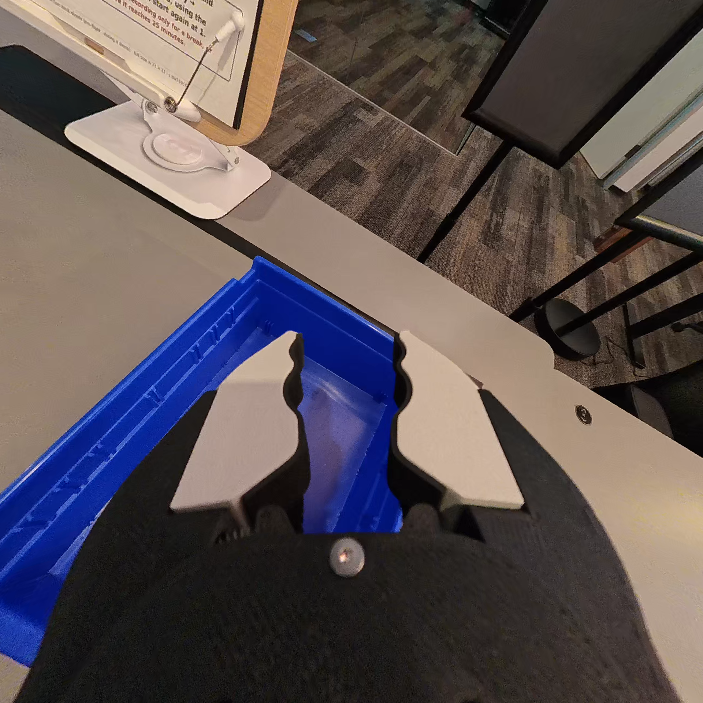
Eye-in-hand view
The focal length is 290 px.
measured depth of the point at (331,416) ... 0.333 metres
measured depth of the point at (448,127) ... 2.506 metres
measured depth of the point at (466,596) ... 0.046 metres
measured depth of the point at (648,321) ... 1.825 metres
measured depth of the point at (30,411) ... 0.253 metres
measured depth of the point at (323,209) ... 0.482 metres
